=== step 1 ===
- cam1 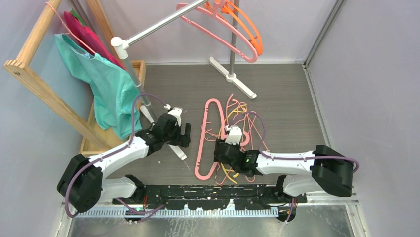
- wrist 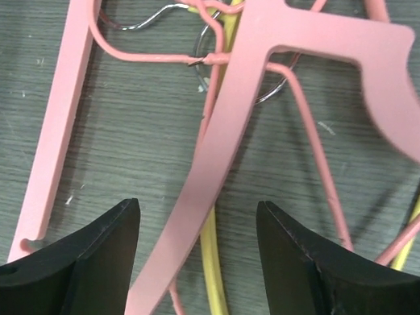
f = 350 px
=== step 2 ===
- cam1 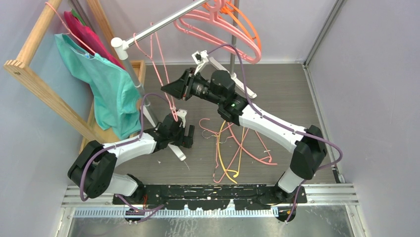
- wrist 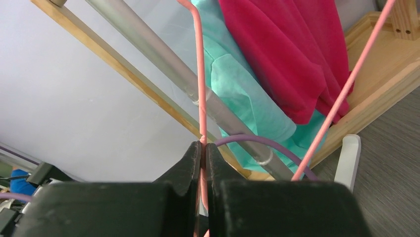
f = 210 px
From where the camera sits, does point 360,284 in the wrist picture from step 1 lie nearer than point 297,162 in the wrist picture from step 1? Yep.
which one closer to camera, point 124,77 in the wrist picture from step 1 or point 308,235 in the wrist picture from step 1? Point 308,235 in the wrist picture from step 1.
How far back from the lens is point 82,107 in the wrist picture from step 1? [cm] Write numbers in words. Twenty centimetres.
